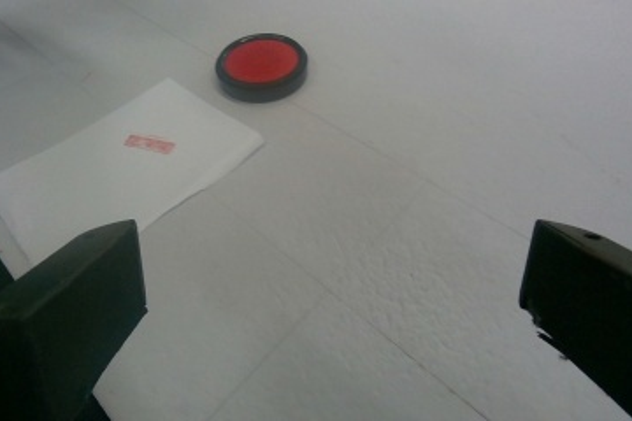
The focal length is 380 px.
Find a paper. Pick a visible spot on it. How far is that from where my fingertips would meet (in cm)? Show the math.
Where the fingertips would meet: at (325, 239), depth ≈ 11.2 cm
Paper: at (153, 153), depth ≈ 25.2 cm
Forward = object depth − fingertip depth = 25.2 − 11.2 = 14.0 cm
Right of the fingertips ≈ -10.3 cm
Down from the fingertips ≈ -4.6 cm
Straight-line distance = √(forward² + right² + down²) = √(14.0² + (-10.3)² + (-4.6)²) = 18.0 cm
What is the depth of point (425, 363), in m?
0.169
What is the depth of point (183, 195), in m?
0.231
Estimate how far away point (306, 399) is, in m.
0.164
